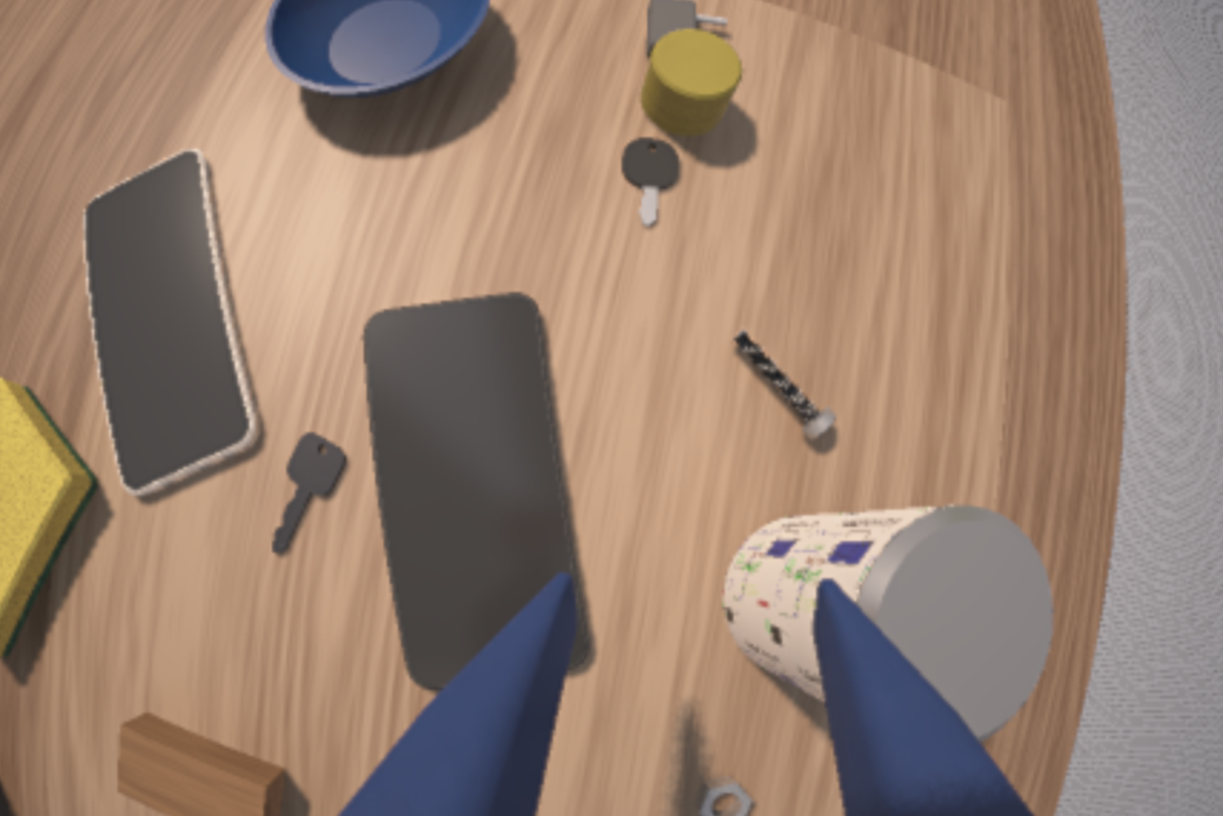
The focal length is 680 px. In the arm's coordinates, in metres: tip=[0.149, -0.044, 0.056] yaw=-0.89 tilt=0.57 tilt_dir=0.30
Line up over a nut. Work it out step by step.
Nut: pixel (731, 811)
Going straight down, the gripper lands at: (633, 574)
Error right in the image ≈ 0.040 m
Error up in the image ≈ -0.101 m
Image right, in the arm's axes = (cos(yaw), sin(yaw)) = (cos(-0.89), sin(-0.89)) = (0.629, -0.777)
Image up, in the arm's axes = (-sin(yaw), cos(yaw)) = (0.777, 0.629)
Move = error right × image right + error up × image up = 0.040 × (0.629, -0.777) + (-0.101) × (0.777, 0.629) = (-0.053, -0.095) m
New position = tip + move = (0.149, -0.044) + (-0.053, -0.095) = (0.096, -0.139) m
Length of the move = √((-0.053)² + (-0.095)²) = 0.109 m
Lined up to begin with (within 0.02 m)? 0.109 ≥ 0.02, so no
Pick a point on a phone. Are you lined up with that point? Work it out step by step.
Phone: pixel (465, 476)
Going straight down, the gripper lands at: (633, 574)
Error right in the image ≈ -0.066 m
Error up in the image ≈ 0.036 m
Image right, in the arm's axes = (cos(yaw), sin(yaw)) = (cos(-0.89), sin(-0.89)) = (0.629, -0.777)
Image up, in the arm's axes = (-sin(yaw), cos(yaw)) = (0.777, 0.629)
Move = error right × image right + error up × image up = -0.066 × (0.629, -0.777) + 0.036 × (0.777, 0.629) = (-0.014, 0.074) m
New position = tip + move = (0.149, -0.044) + (-0.014, 0.074) = (0.135, 0.030) m
Length of the move = √((-0.014)² + 0.074²) = 0.075 m
Lined up (within 0.02 m)? 0.075 ≥ 0.02, so no
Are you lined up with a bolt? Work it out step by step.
Bolt: pixel (789, 387)
Going straight down, the gripper lands at: (633, 574)
Error right in the image ≈ 0.060 m
Error up in the image ≈ 0.076 m
Image right, in the arm's axes = (cos(yaw), sin(yaw)) = (cos(-0.89), sin(-0.89)) = (0.629, -0.777)
Image up, in the arm's axes = (-sin(yaw), cos(yaw)) = (0.777, 0.629)
Move = error right × image right + error up × image up = 0.060 × (0.629, -0.777) + 0.076 × (0.777, 0.629) = (0.097, 0.001) m
New position = tip + move = (0.149, -0.044) + (0.097, 0.001) = (0.246, -0.043) m
Length of the move = √(0.097² + 0.001²) = 0.097 m
Lined up (within 0.02 m)? 0.097 ≥ 0.02, so no
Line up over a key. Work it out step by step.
Key: pixel (307, 479)
Going straight down, the gripper lands at: (633, 574)
Error right in the image ≈ -0.131 m
Error up in the image ≈ 0.031 m
Image right, in the arm's axes = (cos(yaw), sin(yaw)) = (cos(-0.89), sin(-0.89)) = (0.629, -0.777)
Image up, in the arm's axes = (-sin(yaw), cos(yaw)) = (0.777, 0.629)
Move = error right × image right + error up × image up = -0.131 × (0.629, -0.777) + 0.031 × (0.777, 0.629) = (-0.058, 0.121) m
New position = tip + move = (0.149, -0.044) + (-0.058, 0.121) = (0.091, 0.077) m
Length of the move = √((-0.058)² + 0.121²) = 0.134 m
Lined up to begin with (within 0.02 m)? 0.134 ≥ 0.02, so no
